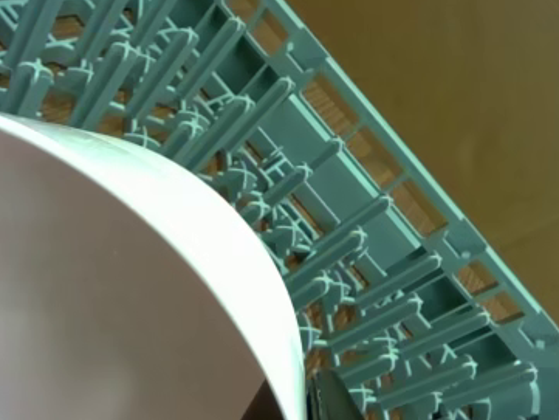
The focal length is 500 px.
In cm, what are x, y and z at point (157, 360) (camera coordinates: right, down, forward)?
(-3.1, 3.8, 12.9)

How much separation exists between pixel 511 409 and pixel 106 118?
36.3 centimetres

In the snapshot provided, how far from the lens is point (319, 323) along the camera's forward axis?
1.153 ft

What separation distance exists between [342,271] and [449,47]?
244mm

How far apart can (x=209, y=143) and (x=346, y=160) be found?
11.5cm

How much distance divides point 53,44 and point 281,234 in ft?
0.613

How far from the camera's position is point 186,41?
11.56 inches

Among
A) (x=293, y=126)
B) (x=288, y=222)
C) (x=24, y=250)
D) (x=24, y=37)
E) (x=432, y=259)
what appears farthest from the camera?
(x=293, y=126)

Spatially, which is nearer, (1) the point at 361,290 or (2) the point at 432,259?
(2) the point at 432,259

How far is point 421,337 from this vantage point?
0.372 m

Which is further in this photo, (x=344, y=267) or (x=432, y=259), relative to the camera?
(x=344, y=267)

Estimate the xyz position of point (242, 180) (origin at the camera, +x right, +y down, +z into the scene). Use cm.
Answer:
(-2.5, -2.0, 34.3)

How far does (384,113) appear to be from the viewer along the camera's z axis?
1.709 feet

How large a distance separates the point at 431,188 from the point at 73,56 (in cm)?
26.1

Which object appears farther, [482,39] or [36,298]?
[482,39]

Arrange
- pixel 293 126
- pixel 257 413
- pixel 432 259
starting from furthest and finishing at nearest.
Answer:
pixel 293 126 > pixel 432 259 > pixel 257 413

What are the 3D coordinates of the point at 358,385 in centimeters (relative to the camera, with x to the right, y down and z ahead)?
(4.8, 10.6, 30.2)

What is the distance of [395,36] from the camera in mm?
484

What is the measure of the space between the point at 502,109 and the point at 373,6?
0.517 feet

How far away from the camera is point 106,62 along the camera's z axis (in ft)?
0.840

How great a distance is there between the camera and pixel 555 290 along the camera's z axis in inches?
20.19

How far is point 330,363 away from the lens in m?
0.335

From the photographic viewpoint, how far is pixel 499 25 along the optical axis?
43.8 centimetres
